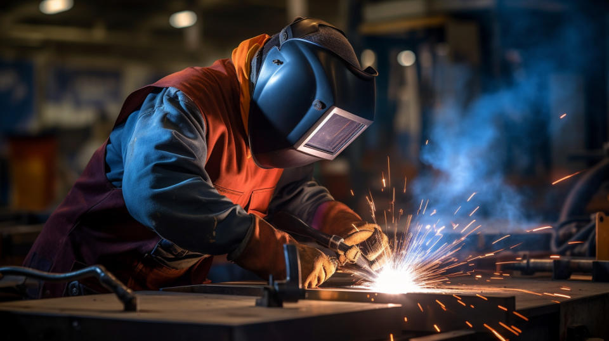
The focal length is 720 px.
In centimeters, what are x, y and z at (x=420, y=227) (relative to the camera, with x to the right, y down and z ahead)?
(42, 20, 258)

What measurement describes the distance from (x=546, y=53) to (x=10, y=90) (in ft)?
27.6

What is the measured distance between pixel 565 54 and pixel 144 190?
3.51m

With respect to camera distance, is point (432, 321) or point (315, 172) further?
point (315, 172)

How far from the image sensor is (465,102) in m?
5.71

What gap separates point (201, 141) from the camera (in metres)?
1.74

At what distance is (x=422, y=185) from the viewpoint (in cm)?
594

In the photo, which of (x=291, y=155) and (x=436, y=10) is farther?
(x=436, y=10)

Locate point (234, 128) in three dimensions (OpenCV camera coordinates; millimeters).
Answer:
(-188, -113, 1934)

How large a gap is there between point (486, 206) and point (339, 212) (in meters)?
2.47

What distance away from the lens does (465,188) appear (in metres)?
4.86

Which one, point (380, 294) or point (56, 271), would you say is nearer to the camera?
point (380, 294)

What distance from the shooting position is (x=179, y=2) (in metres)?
10.3

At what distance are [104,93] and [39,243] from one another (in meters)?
10.2

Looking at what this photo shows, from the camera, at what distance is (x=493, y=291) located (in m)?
1.66

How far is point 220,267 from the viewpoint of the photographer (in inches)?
144

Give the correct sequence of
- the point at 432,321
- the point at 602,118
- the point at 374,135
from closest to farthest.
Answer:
the point at 432,321 → the point at 602,118 → the point at 374,135

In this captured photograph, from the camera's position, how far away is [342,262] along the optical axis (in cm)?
189

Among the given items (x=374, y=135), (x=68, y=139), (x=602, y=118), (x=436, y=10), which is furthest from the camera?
(x=68, y=139)

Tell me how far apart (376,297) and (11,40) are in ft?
39.6

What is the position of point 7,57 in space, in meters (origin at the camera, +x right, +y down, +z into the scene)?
(-4.53, -1.72, 11.02)

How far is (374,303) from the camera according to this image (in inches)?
54.7

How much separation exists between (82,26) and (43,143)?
506cm
